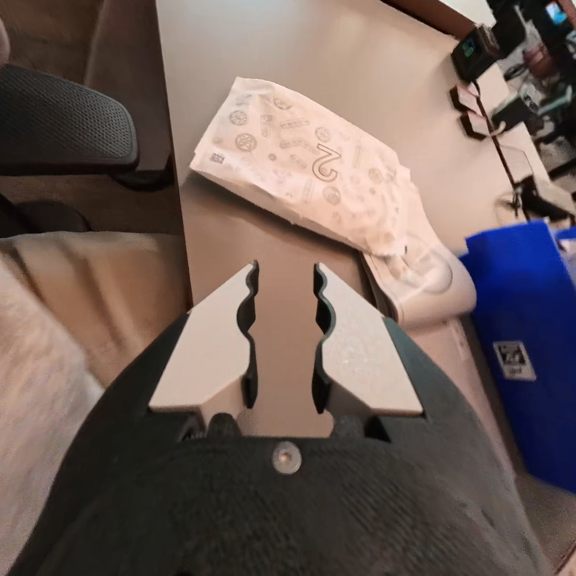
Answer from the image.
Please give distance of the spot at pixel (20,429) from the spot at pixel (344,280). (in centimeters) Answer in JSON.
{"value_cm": 24.0}
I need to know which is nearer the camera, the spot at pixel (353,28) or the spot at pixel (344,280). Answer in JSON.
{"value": "spot at pixel (344,280)"}
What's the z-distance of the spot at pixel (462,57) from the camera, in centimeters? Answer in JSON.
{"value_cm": 49.1}
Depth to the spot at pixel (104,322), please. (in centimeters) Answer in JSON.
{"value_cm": 18.4}
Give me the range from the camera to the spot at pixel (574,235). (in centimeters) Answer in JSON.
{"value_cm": 35.9}
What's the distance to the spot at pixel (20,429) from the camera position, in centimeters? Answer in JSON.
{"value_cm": 10.8}
